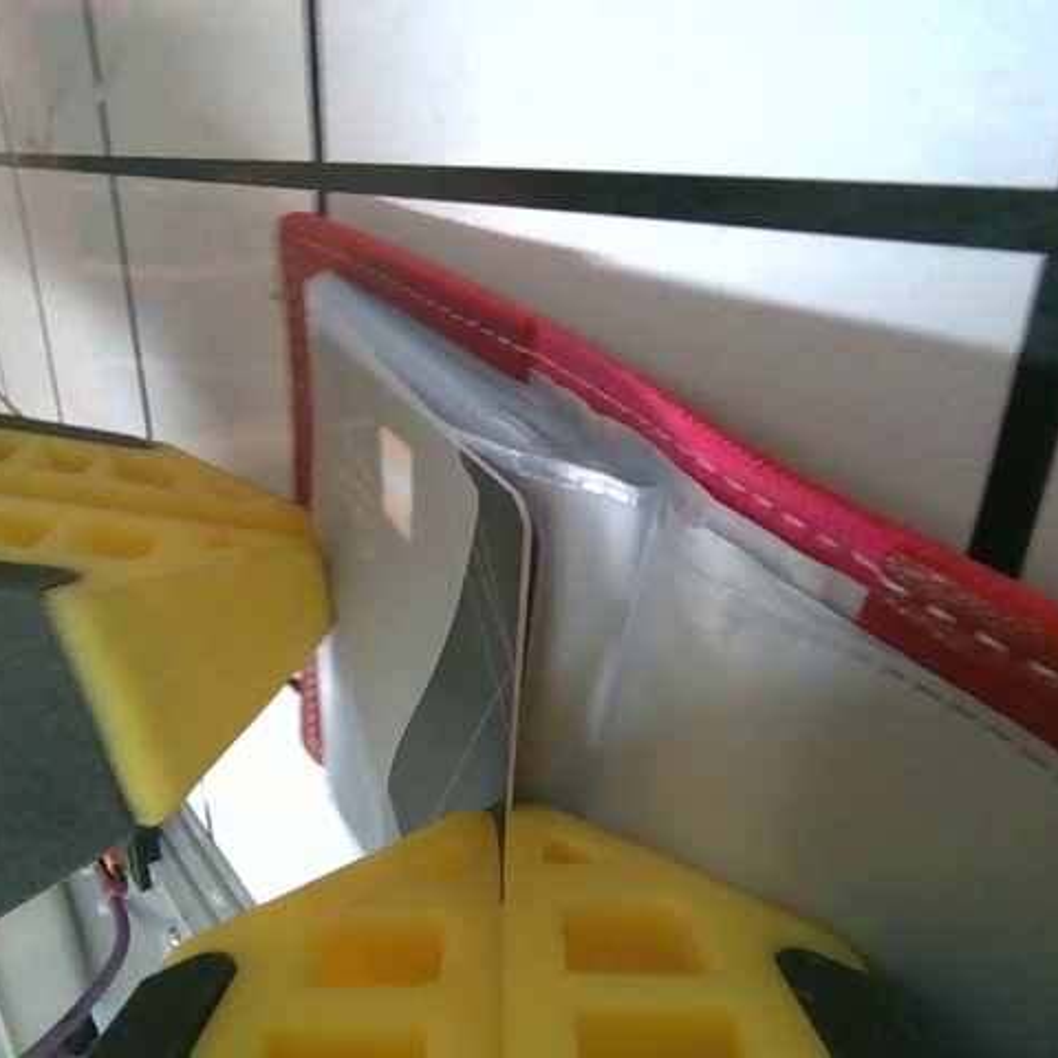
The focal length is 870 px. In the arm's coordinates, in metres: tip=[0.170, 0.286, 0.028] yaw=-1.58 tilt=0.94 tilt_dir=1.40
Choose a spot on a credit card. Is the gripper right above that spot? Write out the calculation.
Credit card: at (424, 662)
Where the gripper would land: (629, 792)
Gap right in the picture ≈ -0.023 m
Gap up in the picture ≈ 0.012 m
Picture right, in the arm's axes = (cos(yaw), sin(yaw)) = (cos(-1.58), sin(-1.58)) = (-0.009, -1.000)
Picture up, in the arm's axes = (-sin(yaw), cos(yaw)) = (1.000, -0.009)
Move = gap right × picture right + gap up × picture up = -0.023 × (-0.009, -1.000) + 0.012 × (1.000, -0.009) = (0.012, 0.023) m
Goal = tip + move = (0.170, 0.286) + (0.012, 0.023) = (0.182, 0.309) m
Distance to move = √(0.012² + 0.023²) = 0.026 m
Lined up (within 0.02 m)? 0.026 ≥ 0.02, so no
